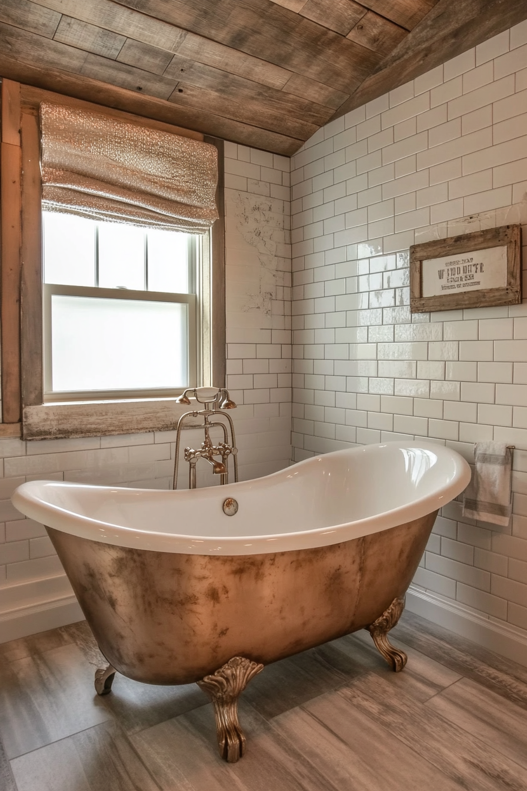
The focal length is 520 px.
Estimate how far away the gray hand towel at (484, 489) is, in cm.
214.8
